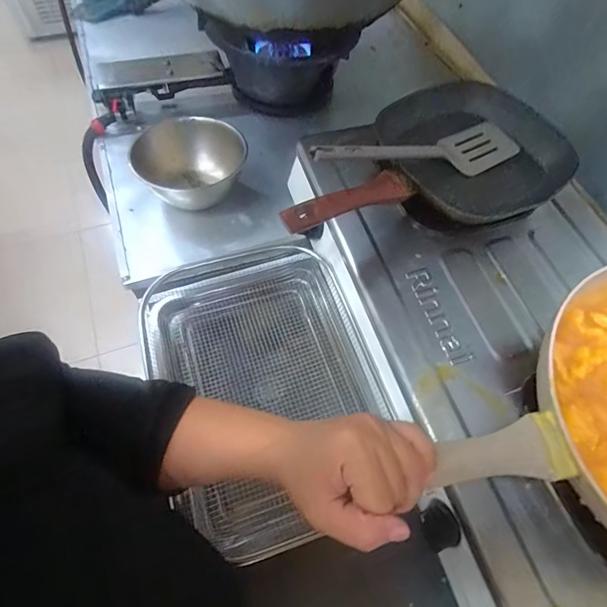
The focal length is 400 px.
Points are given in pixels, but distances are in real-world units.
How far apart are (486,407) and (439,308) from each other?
12.5 cm

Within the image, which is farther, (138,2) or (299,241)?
(138,2)

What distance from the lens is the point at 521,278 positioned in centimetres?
52.1

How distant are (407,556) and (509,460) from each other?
0.735 ft

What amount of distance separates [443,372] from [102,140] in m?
0.742

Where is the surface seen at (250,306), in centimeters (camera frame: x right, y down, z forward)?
(-8.1, 0.5, 61.7)

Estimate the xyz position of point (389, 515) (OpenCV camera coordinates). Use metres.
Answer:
(0.053, 0.130, 0.247)

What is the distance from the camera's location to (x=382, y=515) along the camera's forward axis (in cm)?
24.6

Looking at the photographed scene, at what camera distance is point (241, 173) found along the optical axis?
0.733m

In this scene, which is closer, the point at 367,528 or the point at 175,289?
the point at 367,528

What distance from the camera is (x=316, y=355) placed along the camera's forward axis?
0.596 metres

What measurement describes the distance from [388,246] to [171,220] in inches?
15.19

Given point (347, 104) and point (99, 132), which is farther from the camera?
point (347, 104)

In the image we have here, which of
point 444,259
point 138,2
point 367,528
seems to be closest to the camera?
point 367,528

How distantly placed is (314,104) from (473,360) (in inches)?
25.05

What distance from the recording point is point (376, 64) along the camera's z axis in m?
1.101

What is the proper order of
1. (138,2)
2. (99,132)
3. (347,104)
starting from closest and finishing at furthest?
(99,132) < (138,2) < (347,104)

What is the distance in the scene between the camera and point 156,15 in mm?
1010

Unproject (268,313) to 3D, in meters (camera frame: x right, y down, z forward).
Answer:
(-0.054, 0.016, 0.620)

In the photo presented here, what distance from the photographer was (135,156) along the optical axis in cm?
70.9

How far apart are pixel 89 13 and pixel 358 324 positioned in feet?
3.311

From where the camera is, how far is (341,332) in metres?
0.594

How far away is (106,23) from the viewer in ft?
3.206
